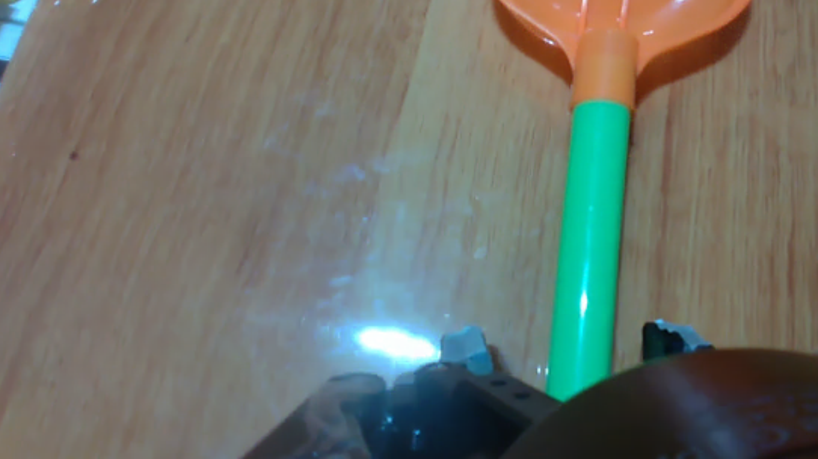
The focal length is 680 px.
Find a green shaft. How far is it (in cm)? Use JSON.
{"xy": [586, 284], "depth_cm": 21.3}
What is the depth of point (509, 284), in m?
0.243
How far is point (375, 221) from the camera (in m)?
0.253
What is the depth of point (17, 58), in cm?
28.4
